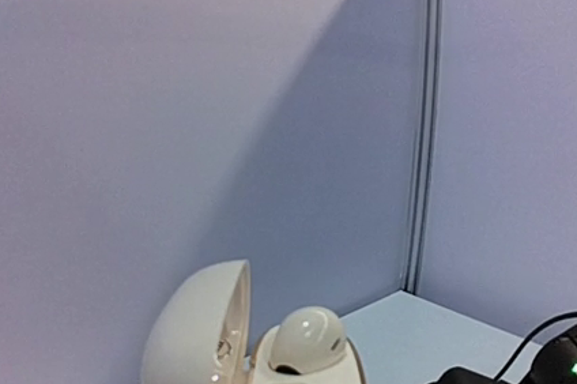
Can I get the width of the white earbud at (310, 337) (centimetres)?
1.4 centimetres, roughly.
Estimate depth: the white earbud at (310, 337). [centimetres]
Looks like 8.5 centimetres.
